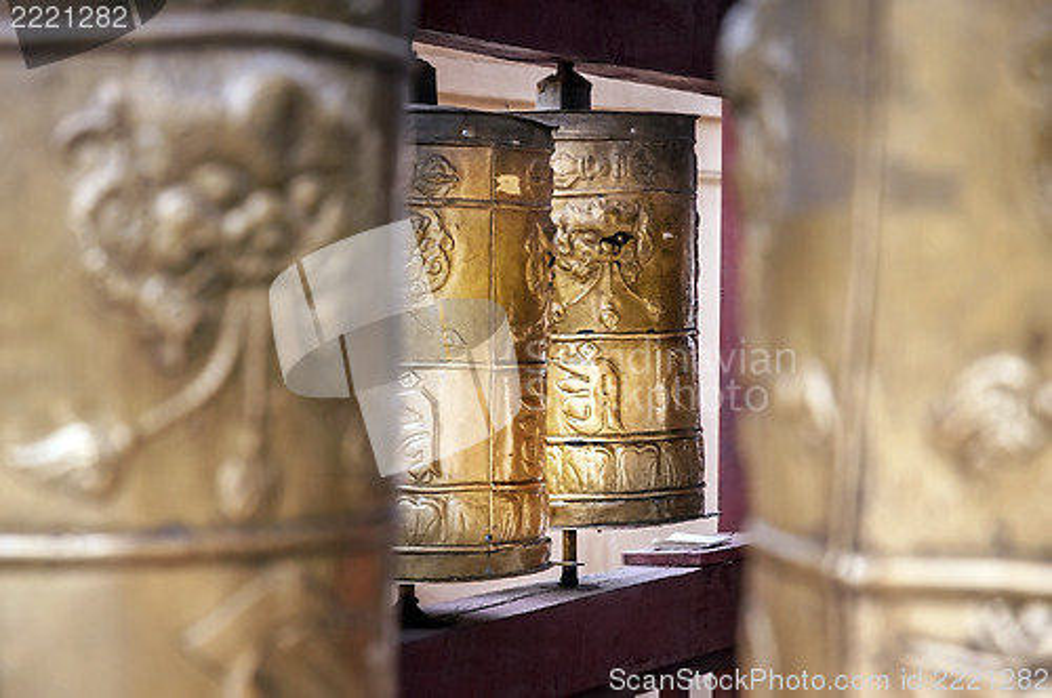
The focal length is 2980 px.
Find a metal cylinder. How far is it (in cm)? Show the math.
Location: (476, 385)
Edge pixels: (472, 579), (480, 112)
Size in pixels = sqrt((480 - 472)**2 + (579 - 112)**2) = 467 px
Actual size ~ 50.0 cm
Depth = focal length * actual size / size in pixels = 2980 * 50.0 / 467 = 319.1 cm
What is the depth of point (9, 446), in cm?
183.0
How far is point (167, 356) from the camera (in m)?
1.831
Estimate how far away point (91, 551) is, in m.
1.824
